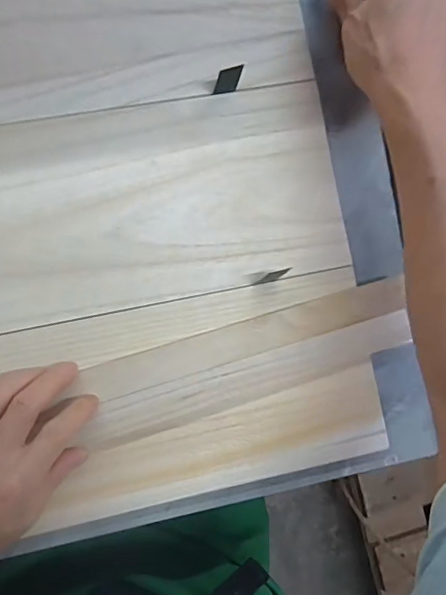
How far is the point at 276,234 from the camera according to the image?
1.270 ft

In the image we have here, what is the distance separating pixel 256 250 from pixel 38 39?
0.228m

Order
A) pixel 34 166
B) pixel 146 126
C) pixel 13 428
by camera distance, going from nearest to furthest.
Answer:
pixel 13 428 → pixel 34 166 → pixel 146 126

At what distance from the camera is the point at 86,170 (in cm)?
34.6

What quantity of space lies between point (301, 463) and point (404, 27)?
31.0cm

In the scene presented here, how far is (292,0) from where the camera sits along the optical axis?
41.2 cm

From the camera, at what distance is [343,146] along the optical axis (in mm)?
420

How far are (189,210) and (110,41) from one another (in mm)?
143

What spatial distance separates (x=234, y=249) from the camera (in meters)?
0.375

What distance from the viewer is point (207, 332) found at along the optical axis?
0.354 m

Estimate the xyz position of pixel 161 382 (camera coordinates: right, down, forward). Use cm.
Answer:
(-4.9, 6.8, 33.9)

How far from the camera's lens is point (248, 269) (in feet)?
1.232

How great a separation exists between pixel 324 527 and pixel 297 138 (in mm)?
981

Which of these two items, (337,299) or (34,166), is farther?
(337,299)

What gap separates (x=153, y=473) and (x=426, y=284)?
0.232 meters

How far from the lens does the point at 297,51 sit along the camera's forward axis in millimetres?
405

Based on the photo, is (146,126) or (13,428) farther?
(146,126)

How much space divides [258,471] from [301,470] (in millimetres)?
37

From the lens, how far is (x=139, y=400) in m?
0.333

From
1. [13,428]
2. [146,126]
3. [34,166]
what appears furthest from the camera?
[146,126]

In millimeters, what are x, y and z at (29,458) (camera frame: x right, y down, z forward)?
(-124, 104, 264)

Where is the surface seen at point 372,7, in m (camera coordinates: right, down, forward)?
(0.093, -0.187, 0.345)

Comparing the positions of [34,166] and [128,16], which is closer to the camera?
[34,166]
